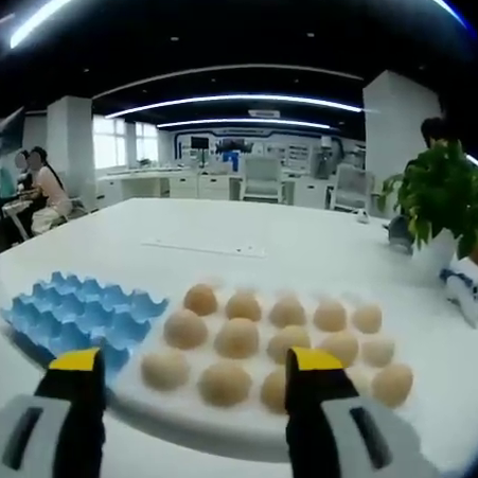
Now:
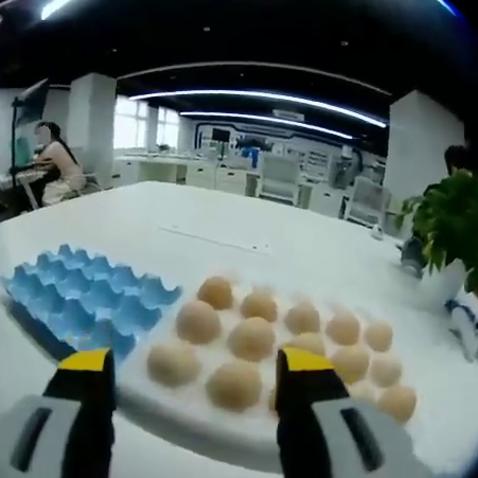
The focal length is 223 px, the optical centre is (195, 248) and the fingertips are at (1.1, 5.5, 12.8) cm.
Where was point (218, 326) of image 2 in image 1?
[205, 331]
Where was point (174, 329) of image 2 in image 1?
[163, 337]
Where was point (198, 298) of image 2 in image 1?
[185, 306]
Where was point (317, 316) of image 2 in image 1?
[301, 308]
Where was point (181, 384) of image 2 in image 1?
[173, 387]
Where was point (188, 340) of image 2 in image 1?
[177, 346]
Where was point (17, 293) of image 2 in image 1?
[17, 322]
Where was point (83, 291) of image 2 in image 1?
[78, 314]
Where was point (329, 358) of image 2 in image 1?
[316, 348]
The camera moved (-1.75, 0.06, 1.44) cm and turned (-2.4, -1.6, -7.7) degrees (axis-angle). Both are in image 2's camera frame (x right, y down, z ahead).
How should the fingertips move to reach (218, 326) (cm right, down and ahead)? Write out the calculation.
Same point in image 1: (205, 331)
Lens distortion: too large to triangulate
Depth by eye ≈ 19.6 cm
Right of the camera ≈ 2.1 cm
Down from the camera ≈ 7.2 cm
Offset = (right, down, depth) - fingertips = (2.1, 7.2, 19.6) - (1.1, 5.5, 12.8) = (1.0, 1.7, 6.8) cm
Between the fingers? no
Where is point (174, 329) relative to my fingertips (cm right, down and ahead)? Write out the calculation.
Same point in image 1: (163, 337)
Lens distortion: too large to triangulate
Depth by eye ≈ 20.1 cm
Right of the camera ≈ -2.0 cm
Down from the camera ≈ 7.6 cm
Offset = (right, down, depth) - fingertips = (-2.0, 7.6, 20.1) - (1.1, 5.5, 12.8) = (-3.1, 2.1, 7.3) cm
Between the fingers? no
